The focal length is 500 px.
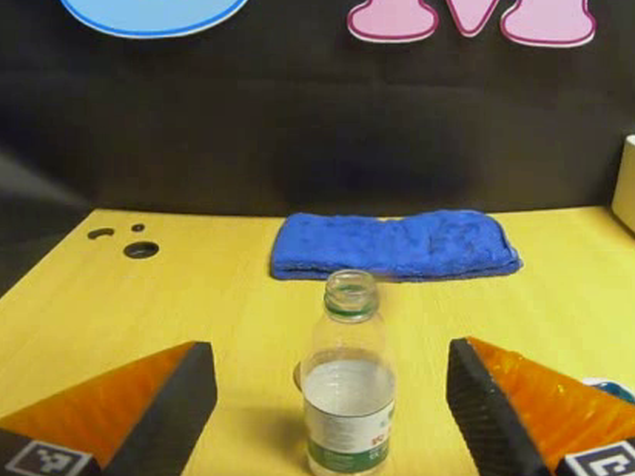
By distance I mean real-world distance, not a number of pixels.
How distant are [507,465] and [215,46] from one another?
0.611 m

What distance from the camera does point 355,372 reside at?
287 mm

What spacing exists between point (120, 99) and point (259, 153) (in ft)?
0.715

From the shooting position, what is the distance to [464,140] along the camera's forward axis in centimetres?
68.2

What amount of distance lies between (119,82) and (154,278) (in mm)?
306

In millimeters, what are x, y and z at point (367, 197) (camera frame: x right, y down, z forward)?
(76, -68, 741)

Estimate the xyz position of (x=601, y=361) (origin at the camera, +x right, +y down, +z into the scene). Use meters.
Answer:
(0.308, 0.176, 0.475)

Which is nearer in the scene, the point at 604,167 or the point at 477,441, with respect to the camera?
the point at 477,441

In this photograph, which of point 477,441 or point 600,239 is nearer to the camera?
point 477,441

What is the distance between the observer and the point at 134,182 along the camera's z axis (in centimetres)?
72.6

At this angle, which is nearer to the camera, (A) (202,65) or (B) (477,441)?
(B) (477,441)

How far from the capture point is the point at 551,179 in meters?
0.738

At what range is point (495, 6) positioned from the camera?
21.47 inches

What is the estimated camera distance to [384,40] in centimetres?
57.5

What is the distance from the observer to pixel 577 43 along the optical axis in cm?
57.5

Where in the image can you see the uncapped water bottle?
[347, 399]

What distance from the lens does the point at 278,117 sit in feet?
2.138

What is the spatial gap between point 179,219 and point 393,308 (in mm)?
397
